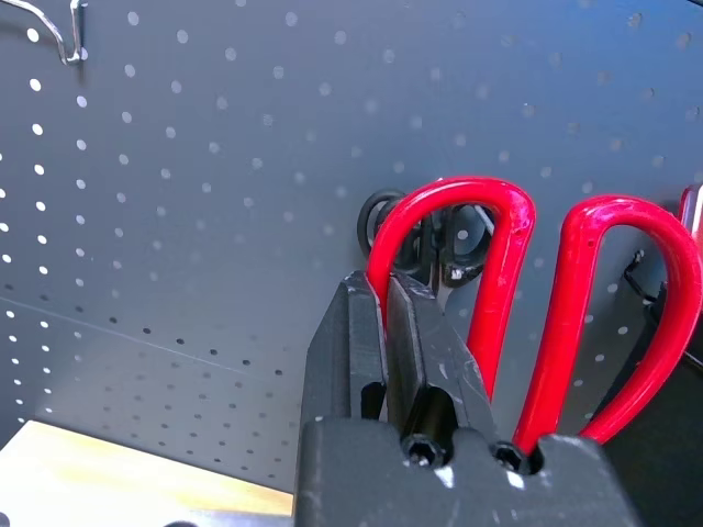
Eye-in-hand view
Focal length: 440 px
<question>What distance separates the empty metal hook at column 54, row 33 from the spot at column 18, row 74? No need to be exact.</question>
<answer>It's about 3 centimetres.</answer>
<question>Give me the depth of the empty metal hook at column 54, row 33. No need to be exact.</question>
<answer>Estimated at 21 centimetres.</answer>
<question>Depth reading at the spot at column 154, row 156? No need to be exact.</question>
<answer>Estimated at 24 centimetres.</answer>
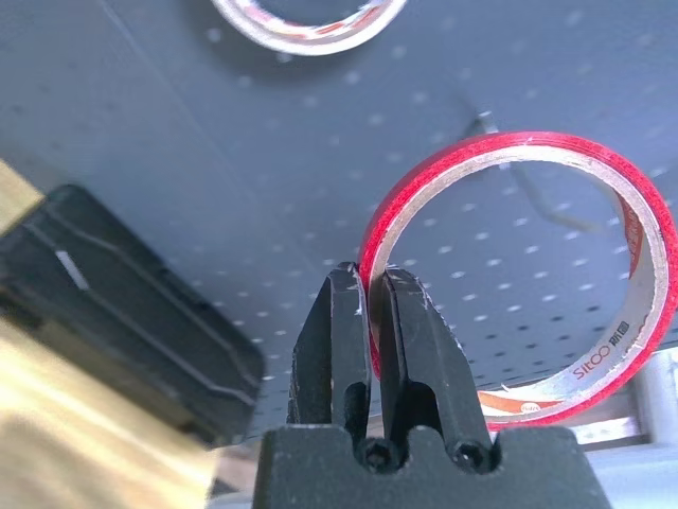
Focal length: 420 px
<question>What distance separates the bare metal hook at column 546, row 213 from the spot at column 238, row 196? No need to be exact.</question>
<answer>It's about 19 centimetres.</answer>
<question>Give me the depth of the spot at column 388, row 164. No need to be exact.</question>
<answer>Estimated at 24 centimetres.</answer>
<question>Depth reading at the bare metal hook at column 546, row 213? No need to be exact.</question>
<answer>Estimated at 26 centimetres.</answer>
